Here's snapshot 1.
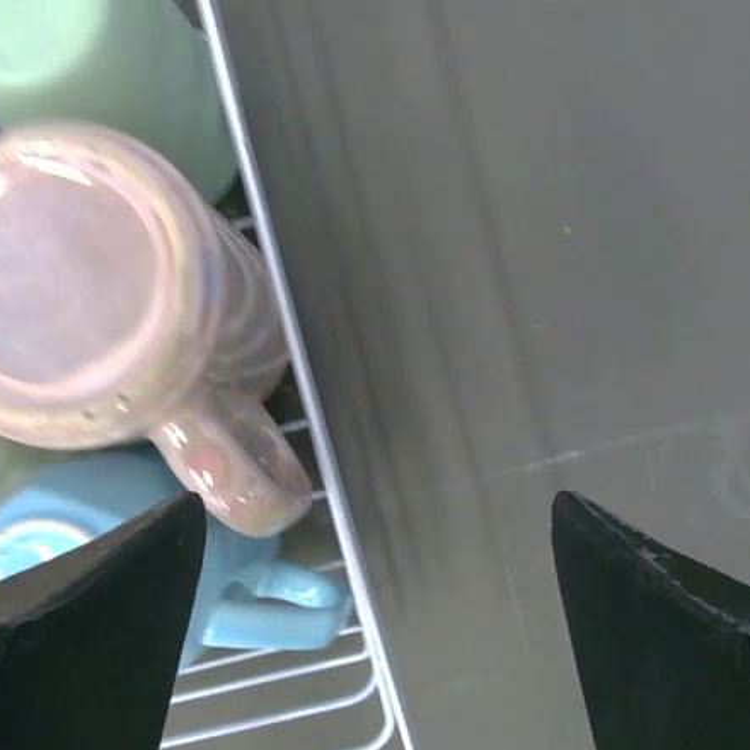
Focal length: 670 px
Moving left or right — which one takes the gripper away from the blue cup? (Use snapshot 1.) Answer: right
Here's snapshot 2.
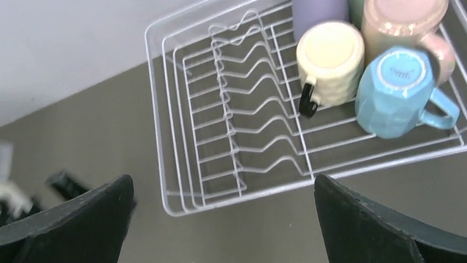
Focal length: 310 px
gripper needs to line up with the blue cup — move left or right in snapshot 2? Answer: right
